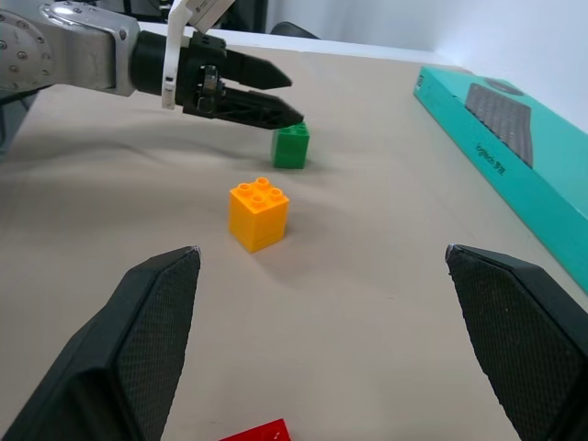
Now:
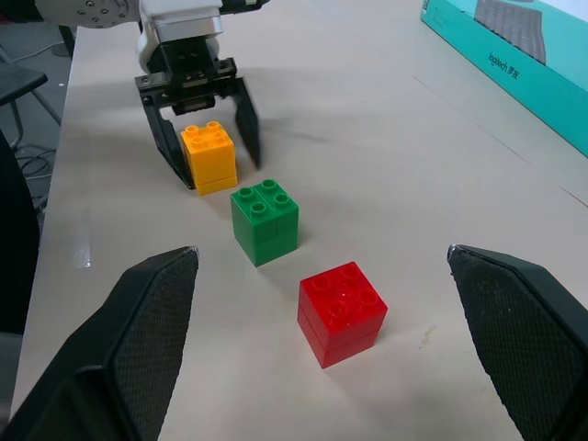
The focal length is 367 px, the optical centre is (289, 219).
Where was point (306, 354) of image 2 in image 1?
out of view
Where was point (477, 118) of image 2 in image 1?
[458, 213]
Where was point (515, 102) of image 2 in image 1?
[499, 199]
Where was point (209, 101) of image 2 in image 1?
moved
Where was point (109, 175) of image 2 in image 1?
[35, 235]
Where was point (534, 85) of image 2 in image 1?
[519, 186]
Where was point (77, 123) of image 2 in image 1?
[20, 164]
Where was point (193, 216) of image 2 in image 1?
hidden
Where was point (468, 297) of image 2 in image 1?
on the gripper
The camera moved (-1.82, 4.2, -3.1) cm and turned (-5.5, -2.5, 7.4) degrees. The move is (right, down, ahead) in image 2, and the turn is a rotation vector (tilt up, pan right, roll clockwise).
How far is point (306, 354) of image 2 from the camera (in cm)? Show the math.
Same point in image 1: out of view, so can't triangulate
Depth: about 17.9 cm
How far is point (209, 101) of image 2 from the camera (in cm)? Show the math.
Same point in image 1: it moved, so can't triangulate
Depth: about 28.4 cm
